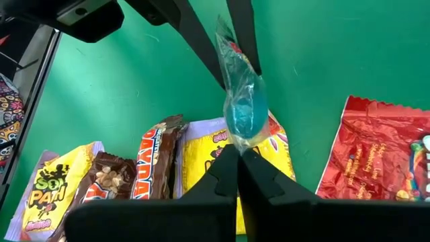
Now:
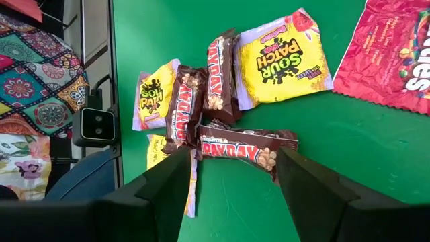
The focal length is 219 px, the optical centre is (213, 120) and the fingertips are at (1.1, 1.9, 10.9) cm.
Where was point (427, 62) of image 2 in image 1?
out of view
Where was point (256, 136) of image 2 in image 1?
out of view
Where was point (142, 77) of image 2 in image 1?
[45, 158]
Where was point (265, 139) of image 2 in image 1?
out of view
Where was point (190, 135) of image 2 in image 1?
out of view
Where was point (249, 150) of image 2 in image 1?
out of view
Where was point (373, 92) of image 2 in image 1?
out of view
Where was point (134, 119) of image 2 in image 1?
[13, 222]
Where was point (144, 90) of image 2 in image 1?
[41, 178]
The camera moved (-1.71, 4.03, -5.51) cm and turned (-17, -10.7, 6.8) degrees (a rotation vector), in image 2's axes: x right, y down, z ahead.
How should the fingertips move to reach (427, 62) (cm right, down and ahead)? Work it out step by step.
In image 1: out of view, so can't triangulate
Depth ≈ 13.7 cm
Right of the camera = (x − centre x) × depth / focal length = (427 − 213) × 13.7 / 219 = 13.4 cm
Down from the camera = (y − centre y) × depth / focal length = (62 − 120) × 13.7 / 219 = -3.6 cm
From the fingertips = (right, down, depth) − fingertips = (13.4, -3.6, 13.7) − (1.1, 1.9, 10.9) = (12.3, -5.5, 2.8) cm
Between the fingers? no
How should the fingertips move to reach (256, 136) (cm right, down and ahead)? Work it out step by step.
In image 1: out of view, so can't triangulate
Depth ≈ 16.7 cm
Right of the camera = (x − centre x) × depth / focal length = (256 − 213) × 16.7 / 219 = 3.3 cm
Down from the camera = (y − centre y) × depth / focal length = (136 − 120) × 16.7 / 219 = 1.2 cm
From the fingertips = (right, down, depth) − fingertips = (3.3, 1.2, 16.7) − (1.1, 1.9, 10.9) = (2.2, -0.7, 5.8) cm
Between the fingers? no
